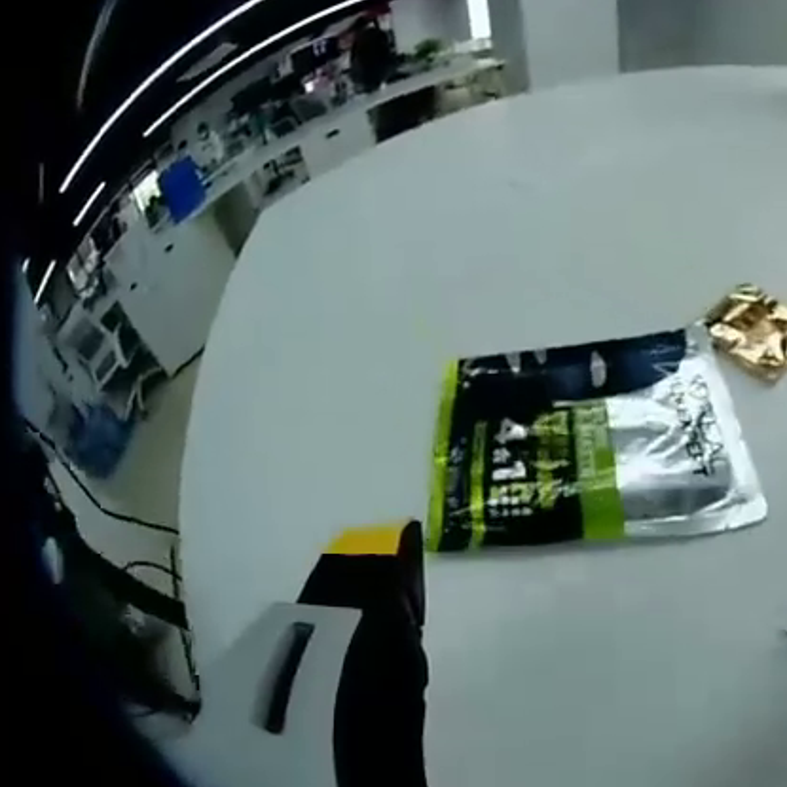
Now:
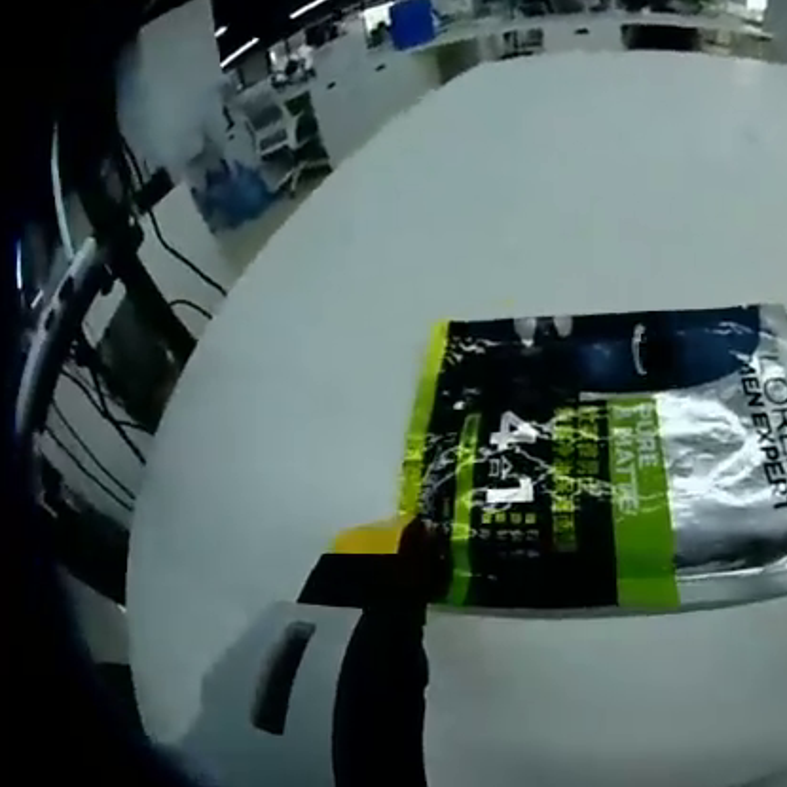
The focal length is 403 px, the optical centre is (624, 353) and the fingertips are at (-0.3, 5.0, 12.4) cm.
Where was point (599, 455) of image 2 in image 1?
[568, 444]
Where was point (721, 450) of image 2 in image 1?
[653, 435]
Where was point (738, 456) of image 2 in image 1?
[664, 438]
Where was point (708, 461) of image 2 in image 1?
[643, 444]
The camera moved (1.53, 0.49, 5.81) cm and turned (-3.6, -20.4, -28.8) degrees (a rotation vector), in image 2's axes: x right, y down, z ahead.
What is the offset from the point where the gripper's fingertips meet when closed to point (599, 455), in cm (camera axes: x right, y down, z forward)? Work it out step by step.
Same point in image 1: (568, 444)
Lens distortion: too large to triangulate
Depth ≈ 13.2 cm
Right of the camera = (x - centre x) * depth / focal length = (599 - 624) * 13.2 / 403 = -0.8 cm
Down from the camera = (y - centre y) * depth / focal length = (455 - 353) * 13.2 / 403 = 3.3 cm
From the fingertips = (right, down, depth) - fingertips = (-0.8, 3.3, 13.2) - (-0.3, 5.0, 12.4) = (-0.5, -1.7, 0.8) cm
Between the fingers? maybe
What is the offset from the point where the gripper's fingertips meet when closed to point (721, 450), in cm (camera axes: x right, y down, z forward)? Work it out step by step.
Same point in image 1: (653, 435)
Lens distortion: too large to triangulate
Depth ≈ 13.4 cm
Right of the camera ≈ 3.4 cm
Down from the camera ≈ 3.4 cm
From the fingertips = (right, down, depth) - fingertips = (3.4, 3.4, 13.4) - (-0.3, 5.0, 12.4) = (3.7, -1.6, 1.0) cm
Between the fingers? maybe
